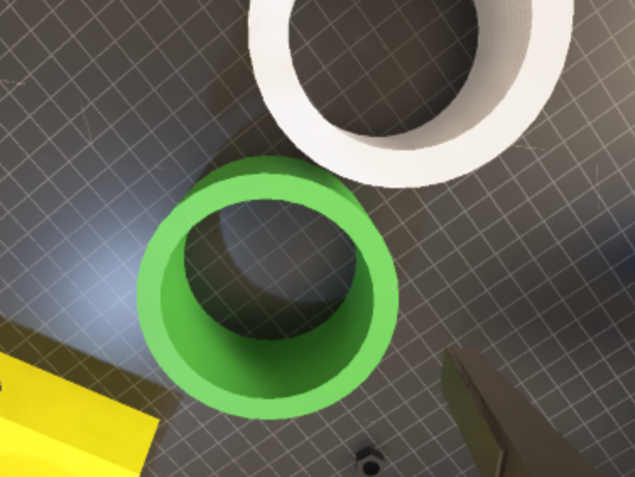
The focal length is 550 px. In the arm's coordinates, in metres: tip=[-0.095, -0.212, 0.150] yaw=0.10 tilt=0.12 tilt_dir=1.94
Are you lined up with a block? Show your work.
Block: pixel (54, 445)
Going straight down, the gripper lands at: (250, 232)
Gap right in the image ≈ -0.077 m
Gap up in the image ≈ -0.080 m
Image right, in the arm's axes = (cos(yaw), sin(yaw)) = (cos(0.10), sin(0.10)) = (0.995, 0.100)
Image up, in the arm's axes = (-sin(yaw), cos(yaw)) = (-0.100, 0.995)
Move = gap right × image right + gap up × image up = -0.077 × (0.995, 0.100) + (-0.080) × (-0.100, 0.995) = (-0.069, -0.087) m
Target = tip + move = (-0.095, -0.212) + (-0.069, -0.087) = (-0.164, -0.299) m
Length of the move = √((-0.069)² + (-0.087)²) = 0.111 m
Lined up (within 0.02 m)? 0.111 ≥ 0.02, so no
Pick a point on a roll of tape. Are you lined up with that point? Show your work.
Roll of tape: pixel (254, 362)
Going straight down, the gripper lands at: (250, 232)
Gap right in the image ≈ 0.003 m
Gap up in the image ≈ -0.051 m
Image right, in the arm's axes = (cos(yaw), sin(yaw)) = (cos(0.10), sin(0.10)) = (0.995, 0.100)
Image up, in the arm's axes = (-sin(yaw), cos(yaw)) = (-0.100, 0.995)
Move = gap right × image right + gap up × image up = 0.003 × (0.995, 0.100) + (-0.051) × (-0.100, 0.995) = (0.008, -0.050) m
Target = tip + move = (-0.095, -0.212) + (0.008, -0.050) = (-0.087, -0.262) m
Length of the move = √(0.008² + (-0.050)²) = 0.051 m
Lined up (within 0.02 m)? 0.051 ≥ 0.02, so no
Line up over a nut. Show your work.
Nut: pixel (370, 471)
Going straight down, the gripper lands at: (250, 232)
Gap right in the image ≈ 0.058 m
Gap up in the image ≈ -0.116 m
Image right, in the arm's axes = (cos(yaw), sin(yaw)) = (cos(0.10), sin(0.10)) = (0.995, 0.100)
Image up, in the arm's axes = (-sin(yaw), cos(yaw)) = (-0.100, 0.995)
Move = gap right × image right + gap up × image up = 0.058 × (0.995, 0.100) + (-0.116) × (-0.100, 0.995) = (0.069, -0.110) m
Target = tip + move = (-0.095, -0.212) + (0.069, -0.110) = (-0.026, -0.322) m
Length of the move = √(0.069² + (-0.110)²) = 0.130 m
Lined up to begin with (within 0.02 m)? 0.130 ≥ 0.02, so no
